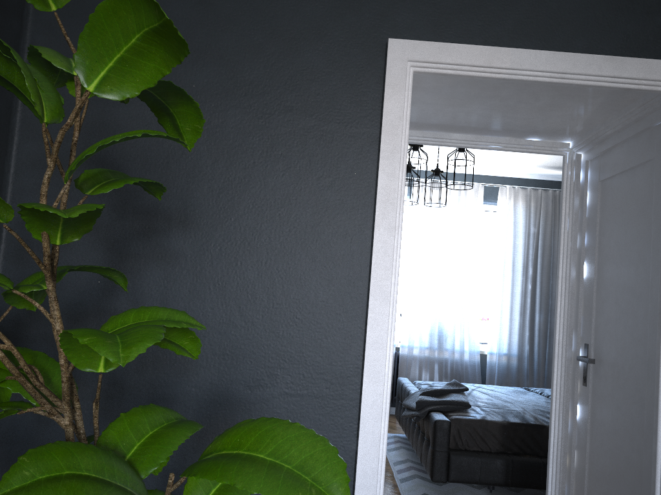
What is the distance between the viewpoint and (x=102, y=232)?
210 cm

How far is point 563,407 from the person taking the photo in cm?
296

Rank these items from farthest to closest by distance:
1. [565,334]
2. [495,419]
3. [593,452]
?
1. [495,419]
2. [565,334]
3. [593,452]

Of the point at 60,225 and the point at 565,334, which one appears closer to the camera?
the point at 60,225

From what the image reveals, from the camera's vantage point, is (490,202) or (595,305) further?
(490,202)

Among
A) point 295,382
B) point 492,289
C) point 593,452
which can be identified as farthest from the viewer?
point 492,289

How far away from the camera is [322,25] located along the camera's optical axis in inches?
85.3

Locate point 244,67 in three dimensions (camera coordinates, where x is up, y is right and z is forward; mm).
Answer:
(711, -322, 2154)

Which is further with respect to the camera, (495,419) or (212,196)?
(495,419)

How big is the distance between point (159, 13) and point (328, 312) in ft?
4.51

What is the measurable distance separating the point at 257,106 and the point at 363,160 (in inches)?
17.6

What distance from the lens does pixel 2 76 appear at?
1.04m

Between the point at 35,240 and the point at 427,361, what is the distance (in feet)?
16.9

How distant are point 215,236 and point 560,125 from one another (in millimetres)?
1791

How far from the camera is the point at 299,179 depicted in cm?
212

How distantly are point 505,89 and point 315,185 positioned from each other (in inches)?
37.4

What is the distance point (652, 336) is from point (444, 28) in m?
1.47

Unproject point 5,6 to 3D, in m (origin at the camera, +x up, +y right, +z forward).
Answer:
(0.88, -1.15, 2.02)

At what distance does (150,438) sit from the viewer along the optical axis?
1.04 meters

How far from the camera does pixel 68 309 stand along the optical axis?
208cm

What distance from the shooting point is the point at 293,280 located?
210 centimetres

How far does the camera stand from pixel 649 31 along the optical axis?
2.17 m

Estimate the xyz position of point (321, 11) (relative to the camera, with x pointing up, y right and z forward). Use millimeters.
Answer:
(932, -36, 2171)
